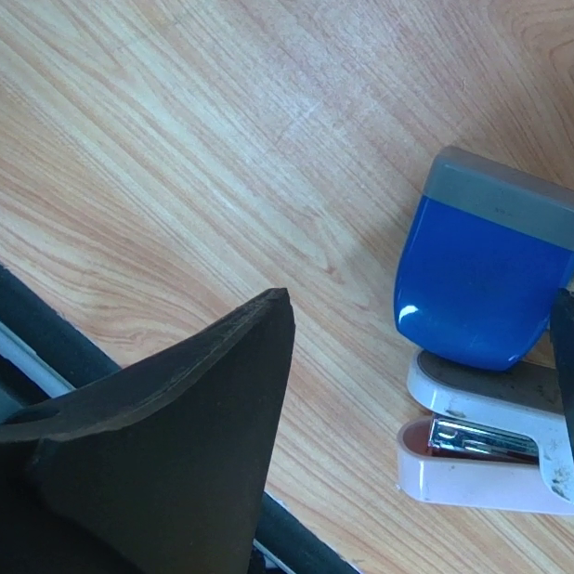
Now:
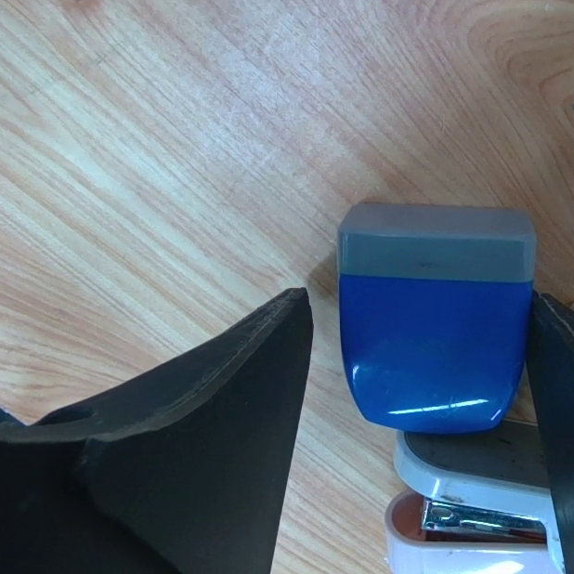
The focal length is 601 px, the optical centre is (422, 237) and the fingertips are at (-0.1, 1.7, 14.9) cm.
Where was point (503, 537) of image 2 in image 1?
[501, 457]
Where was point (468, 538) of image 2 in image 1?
[469, 456]
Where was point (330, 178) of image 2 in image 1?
[364, 130]
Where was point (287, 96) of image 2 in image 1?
[331, 56]
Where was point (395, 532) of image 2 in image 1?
[404, 448]
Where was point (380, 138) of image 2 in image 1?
[409, 96]
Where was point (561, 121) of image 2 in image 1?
[567, 84]
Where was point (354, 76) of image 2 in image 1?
[389, 41]
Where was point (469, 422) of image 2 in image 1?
[488, 359]
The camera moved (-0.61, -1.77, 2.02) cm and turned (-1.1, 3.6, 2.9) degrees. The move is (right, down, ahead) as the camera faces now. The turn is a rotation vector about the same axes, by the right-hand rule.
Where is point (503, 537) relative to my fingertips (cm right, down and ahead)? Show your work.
In image 1: (501, 457)
Lens distortion: small
With the camera's turn undone = (501, 457) rotated by (1.1, -3.6, -2.9) degrees = (473, 439)
Parallax in y = 439 - 537 = -98 px
Pixels from centre = 439 - 237 = 202 px
Depth = (focal length × move down - pixels from centre × move ahead) / parallax = (601 × (-1.77) - 202 × 2.02) / (-98) = (-1063.77 - 408.04) / (-98) = -1471.81 / (-98) = 15.0 cm
Right of the camera = (x - centre x) × depth / focal length = (503 - 422) × 15.0 / 601 = 2.0 cm
Down from the camera = (y - centre y) × depth / focal length = (537 - 237) × 15.0 / 601 = 7.5 cm
Offset = (right, down, depth) - fingertips = (2.0, 7.5, 15.0) - (-0.1, 1.7, 14.9) = (2.1, 5.8, 0.1) cm
Between the fingers? no
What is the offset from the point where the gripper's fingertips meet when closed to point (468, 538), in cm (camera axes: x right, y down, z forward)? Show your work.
In image 1: (469, 456)
Lens distortion: small
With the camera's turn undone = (469, 456) rotated by (1.1, -3.6, -2.9) degrees = (442, 441)
Parallax in y = 441 - 538 = -97 px
Pixels from centre = 441 - 237 = 204 px
Depth = (focal length × move down - pixels from centre × move ahead) / parallax = (601 × (-1.77) - 204 × 2.02) / (-97) = (-1063.77 - 412.08) / (-97) = -1475.85 / (-97) = 15.2 cm
Right of the camera = (x - centre x) × depth / focal length = (468 - 422) × 15.2 / 601 = 1.2 cm
Down from the camera = (y - centre y) × depth / focal length = (538 - 237) × 15.2 / 601 = 7.6 cm
Offset = (right, down, depth) - fingertips = (1.2, 7.6, 15.2) - (-0.1, 1.7, 14.9) = (1.3, 5.9, 0.3) cm
Between the fingers? no
